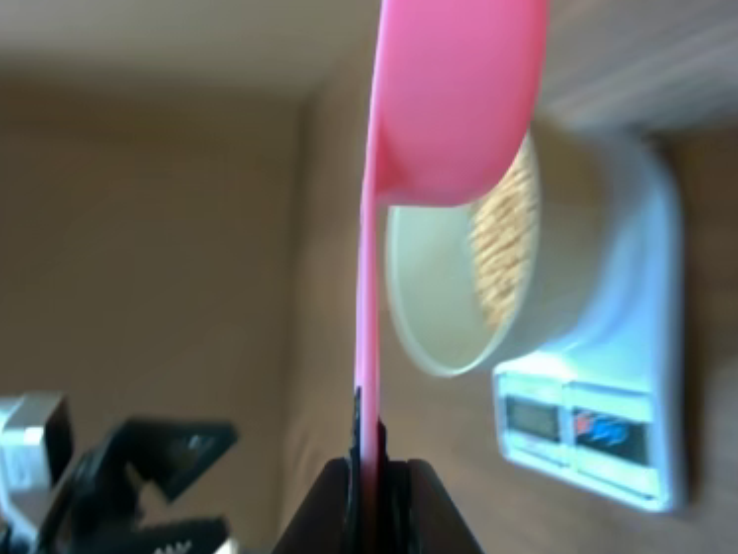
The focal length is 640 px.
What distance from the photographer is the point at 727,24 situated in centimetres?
31.7

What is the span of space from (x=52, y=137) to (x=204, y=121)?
236mm

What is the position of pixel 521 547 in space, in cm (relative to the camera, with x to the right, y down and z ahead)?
(10.9, 19.2, 46.1)

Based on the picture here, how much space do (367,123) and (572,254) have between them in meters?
0.551

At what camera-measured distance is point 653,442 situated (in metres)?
0.327

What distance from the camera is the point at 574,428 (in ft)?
1.270

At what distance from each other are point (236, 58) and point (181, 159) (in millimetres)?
212

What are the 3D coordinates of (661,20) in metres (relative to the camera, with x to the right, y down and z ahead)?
(0.168, -0.147, 0.357)

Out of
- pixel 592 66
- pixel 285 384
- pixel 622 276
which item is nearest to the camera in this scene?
pixel 622 276

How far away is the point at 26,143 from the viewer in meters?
0.986

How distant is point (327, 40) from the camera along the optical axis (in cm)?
88.2

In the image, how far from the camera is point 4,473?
35.5cm

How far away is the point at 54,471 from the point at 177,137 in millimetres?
789

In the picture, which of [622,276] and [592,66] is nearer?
[622,276]

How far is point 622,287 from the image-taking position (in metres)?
0.334

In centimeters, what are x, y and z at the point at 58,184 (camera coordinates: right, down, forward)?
(-48.5, -14.4, 100.3)

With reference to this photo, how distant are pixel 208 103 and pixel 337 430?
59.0 cm

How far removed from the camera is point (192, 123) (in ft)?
3.525

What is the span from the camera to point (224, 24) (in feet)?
2.764

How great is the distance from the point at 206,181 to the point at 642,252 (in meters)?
0.876

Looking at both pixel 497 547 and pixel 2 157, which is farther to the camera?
pixel 2 157

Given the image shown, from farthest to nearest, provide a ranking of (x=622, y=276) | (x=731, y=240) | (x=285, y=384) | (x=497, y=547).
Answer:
(x=285, y=384), (x=497, y=547), (x=622, y=276), (x=731, y=240)
